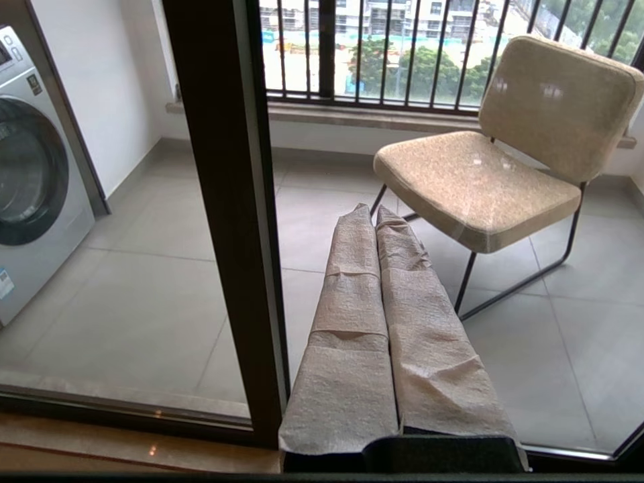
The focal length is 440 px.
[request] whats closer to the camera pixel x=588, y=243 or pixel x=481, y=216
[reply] Pixel x=481, y=216
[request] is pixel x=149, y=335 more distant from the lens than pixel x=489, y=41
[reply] No
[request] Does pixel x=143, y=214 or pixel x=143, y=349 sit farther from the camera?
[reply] Pixel x=143, y=214
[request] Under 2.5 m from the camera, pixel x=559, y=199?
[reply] Yes
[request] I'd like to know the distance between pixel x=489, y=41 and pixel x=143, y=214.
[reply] 1.61 m
